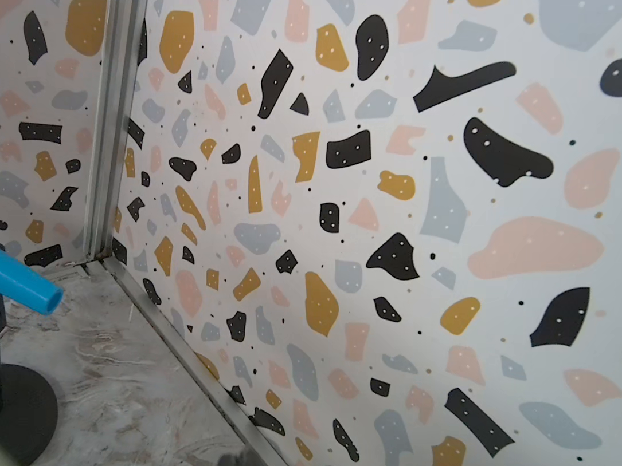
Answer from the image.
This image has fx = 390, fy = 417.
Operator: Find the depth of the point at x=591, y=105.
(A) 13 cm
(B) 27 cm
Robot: (B) 27 cm
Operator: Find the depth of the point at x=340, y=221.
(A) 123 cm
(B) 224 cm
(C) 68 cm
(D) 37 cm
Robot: (D) 37 cm
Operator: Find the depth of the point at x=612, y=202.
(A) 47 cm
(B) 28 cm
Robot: (B) 28 cm
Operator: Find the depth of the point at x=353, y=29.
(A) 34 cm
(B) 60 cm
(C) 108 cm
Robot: (A) 34 cm
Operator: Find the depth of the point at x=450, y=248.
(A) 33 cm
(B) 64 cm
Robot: (A) 33 cm
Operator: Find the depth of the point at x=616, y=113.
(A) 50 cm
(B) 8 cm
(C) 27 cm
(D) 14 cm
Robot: (C) 27 cm
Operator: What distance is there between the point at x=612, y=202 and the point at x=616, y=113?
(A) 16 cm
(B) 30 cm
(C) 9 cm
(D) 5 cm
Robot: (D) 5 cm
